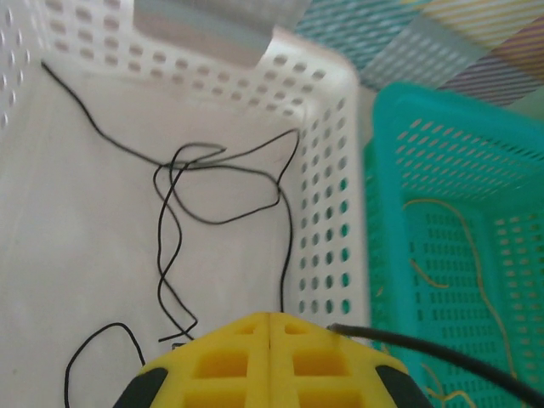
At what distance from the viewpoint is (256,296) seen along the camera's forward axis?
0.238m

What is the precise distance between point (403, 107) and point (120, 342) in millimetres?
224

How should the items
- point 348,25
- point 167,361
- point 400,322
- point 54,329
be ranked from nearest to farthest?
point 167,361, point 400,322, point 54,329, point 348,25

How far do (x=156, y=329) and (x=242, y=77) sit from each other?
177mm

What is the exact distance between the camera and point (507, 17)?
0.281 meters

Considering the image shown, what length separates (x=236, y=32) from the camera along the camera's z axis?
20.0 centimetres

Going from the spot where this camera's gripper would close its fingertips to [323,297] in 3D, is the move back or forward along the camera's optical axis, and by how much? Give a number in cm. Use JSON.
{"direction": "forward", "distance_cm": 11.5}

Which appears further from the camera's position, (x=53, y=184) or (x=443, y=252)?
(x=443, y=252)

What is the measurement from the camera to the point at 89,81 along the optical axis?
22.8cm

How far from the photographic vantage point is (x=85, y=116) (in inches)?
8.76

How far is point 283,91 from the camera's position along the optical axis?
245 millimetres

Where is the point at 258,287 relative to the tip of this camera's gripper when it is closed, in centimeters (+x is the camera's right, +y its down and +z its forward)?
(-0.7, 2.4, 14.7)

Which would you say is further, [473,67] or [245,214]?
[473,67]

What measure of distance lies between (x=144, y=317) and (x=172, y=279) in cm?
2.8

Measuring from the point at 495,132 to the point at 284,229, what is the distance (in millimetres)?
174

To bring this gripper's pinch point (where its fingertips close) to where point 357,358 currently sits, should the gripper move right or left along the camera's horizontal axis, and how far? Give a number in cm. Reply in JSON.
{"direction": "right", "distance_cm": 1.7}

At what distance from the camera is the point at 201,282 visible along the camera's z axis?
22.5 cm

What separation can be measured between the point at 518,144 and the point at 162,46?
0.278m

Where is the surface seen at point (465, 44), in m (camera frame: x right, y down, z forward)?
(0.186, -0.150, 0.309)

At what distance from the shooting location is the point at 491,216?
34.7 centimetres

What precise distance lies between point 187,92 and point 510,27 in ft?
0.932

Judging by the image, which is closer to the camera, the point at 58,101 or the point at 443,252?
the point at 58,101

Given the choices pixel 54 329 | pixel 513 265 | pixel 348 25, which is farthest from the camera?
pixel 513 265

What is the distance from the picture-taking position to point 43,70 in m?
0.212

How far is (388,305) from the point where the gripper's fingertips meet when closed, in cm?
9.5

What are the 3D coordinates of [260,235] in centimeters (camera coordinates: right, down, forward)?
(-0.5, 2.2, 25.2)

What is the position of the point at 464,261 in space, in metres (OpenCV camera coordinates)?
(0.197, 0.056, 0.330)
